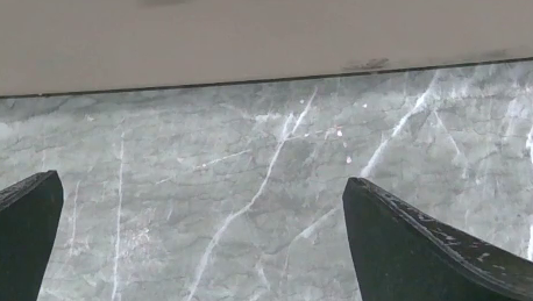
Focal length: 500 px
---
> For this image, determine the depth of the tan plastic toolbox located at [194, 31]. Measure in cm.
23.1
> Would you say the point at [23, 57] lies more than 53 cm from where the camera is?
no
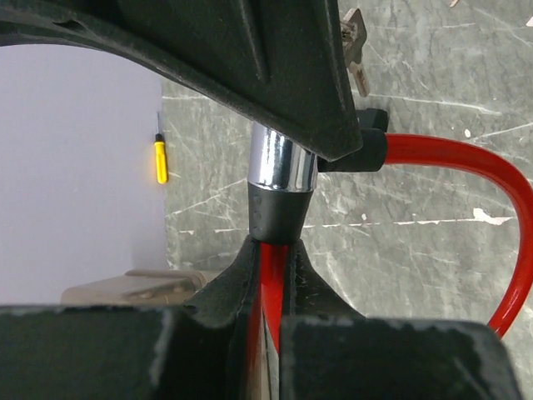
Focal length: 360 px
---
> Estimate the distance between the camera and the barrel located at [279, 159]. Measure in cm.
11.7
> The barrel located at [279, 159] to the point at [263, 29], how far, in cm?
3.9
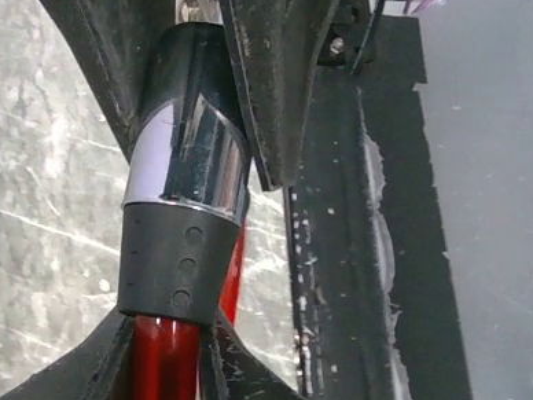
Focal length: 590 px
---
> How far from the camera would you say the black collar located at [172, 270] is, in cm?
11.1
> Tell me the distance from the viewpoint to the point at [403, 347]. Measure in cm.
43.1
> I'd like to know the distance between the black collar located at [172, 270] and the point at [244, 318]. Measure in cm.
31.8
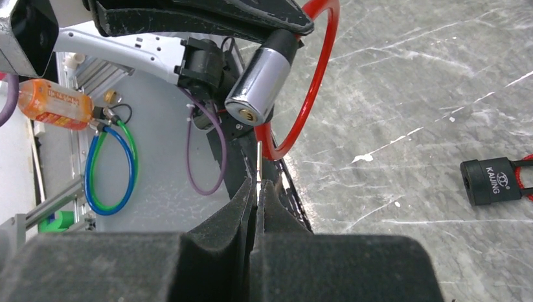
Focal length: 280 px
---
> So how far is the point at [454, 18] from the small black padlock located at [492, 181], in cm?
25.6
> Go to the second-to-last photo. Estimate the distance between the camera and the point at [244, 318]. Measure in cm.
42.2
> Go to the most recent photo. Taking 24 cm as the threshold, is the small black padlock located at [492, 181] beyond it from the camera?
yes
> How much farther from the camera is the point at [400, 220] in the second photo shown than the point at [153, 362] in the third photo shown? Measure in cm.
27.5
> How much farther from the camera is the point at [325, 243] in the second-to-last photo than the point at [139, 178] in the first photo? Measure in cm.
19.7
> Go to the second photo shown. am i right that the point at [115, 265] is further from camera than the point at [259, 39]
yes
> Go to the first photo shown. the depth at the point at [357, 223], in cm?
14.0
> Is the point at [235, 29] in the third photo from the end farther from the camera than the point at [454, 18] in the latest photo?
no
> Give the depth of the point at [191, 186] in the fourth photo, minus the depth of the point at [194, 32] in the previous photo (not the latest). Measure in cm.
45.7
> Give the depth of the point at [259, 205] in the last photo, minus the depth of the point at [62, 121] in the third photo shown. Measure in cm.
-34.8
